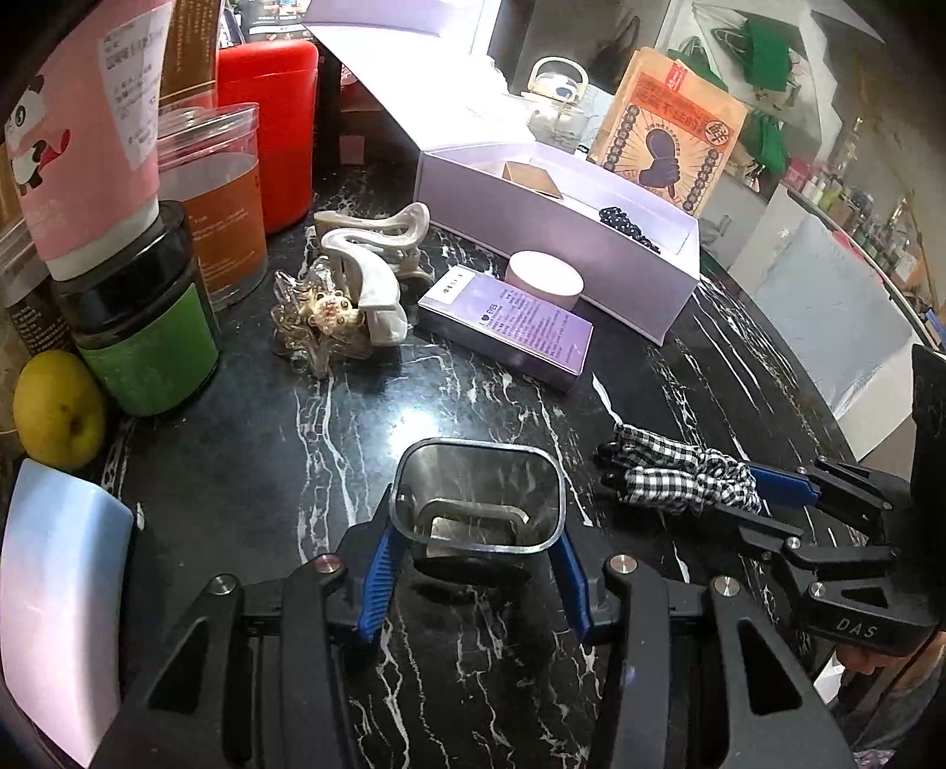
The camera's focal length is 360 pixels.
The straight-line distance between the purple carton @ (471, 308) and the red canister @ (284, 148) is 17.9 centimetres.
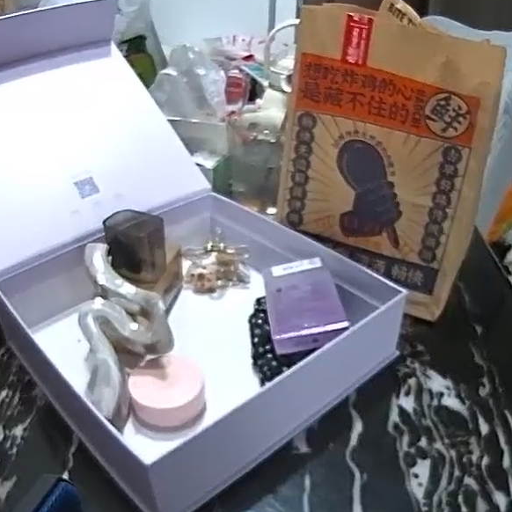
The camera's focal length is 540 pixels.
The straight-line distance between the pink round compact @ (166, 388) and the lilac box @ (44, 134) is 26.9 centimetres.
